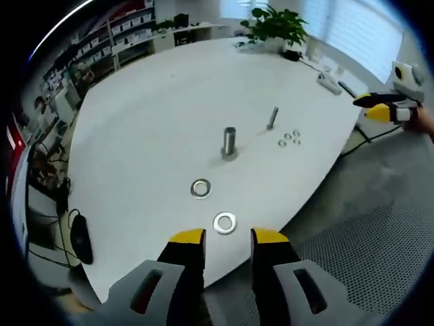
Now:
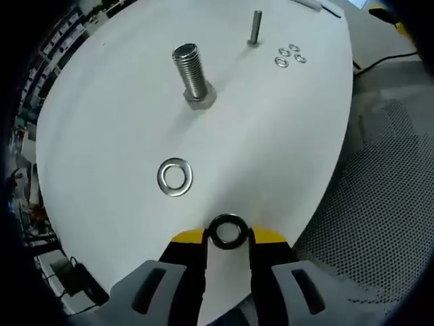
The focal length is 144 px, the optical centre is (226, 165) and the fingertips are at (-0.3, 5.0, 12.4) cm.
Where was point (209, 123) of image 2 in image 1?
[231, 169]
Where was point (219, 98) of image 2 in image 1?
[239, 157]
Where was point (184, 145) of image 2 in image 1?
[212, 175]
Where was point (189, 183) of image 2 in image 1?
[208, 195]
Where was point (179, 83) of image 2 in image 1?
[219, 140]
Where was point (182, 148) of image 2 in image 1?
[210, 176]
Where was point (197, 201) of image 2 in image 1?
[209, 205]
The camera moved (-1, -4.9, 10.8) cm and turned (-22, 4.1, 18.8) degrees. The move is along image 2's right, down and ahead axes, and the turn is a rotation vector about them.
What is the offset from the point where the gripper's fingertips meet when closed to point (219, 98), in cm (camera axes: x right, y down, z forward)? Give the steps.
Match in image 1: (239, 157)
Lens distortion: small
Without the rotation = (239, 157) rotated by (22, -4.1, -18.8) degrees = (216, 96)
Shift in x = 216 - 219 = -3 px, too small to triangulate
Depth ~ 14.1 cm
Right of the camera ~ -0.7 cm
Down from the camera ~ -7.1 cm
From the fingertips = (right, down, depth) - fingertips = (-0.7, -7.1, 14.1) - (-0.3, 5.0, 12.4) = (-0.4, -12.1, 1.7) cm
Between the fingers? no
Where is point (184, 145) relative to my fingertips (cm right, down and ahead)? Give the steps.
Match in image 1: (212, 175)
Lens distortion: small
Without the rotation = (212, 175) rotated by (22, -4.1, -18.8) degrees = (196, 125)
Shift in y = 125 - 145 = -20 px
Pixels from centre = 125 - 165 = -40 px
Depth = (focal length * move down - pixels from centre * move ahead) / shift = (144 * (-4.9) - (-40) * 10.8) / (-20) = (-705.6 - (-432)) / (-20) = -273.6 / (-20) = 13.7 cm
Right of the camera = (x - centre x) * depth / focal length = (184 - 226) * 13.7 / 144 = -4.0 cm
Down from the camera = (y - centre y) * depth / focal length = (145 - 165) * 13.7 / 144 = -1.9 cm
From the fingertips = (right, down, depth) - fingertips = (-4.0, -1.9, 13.7) - (-0.3, 5.0, 12.4) = (-3.7, -6.9, 1.3) cm
Between the fingers? no
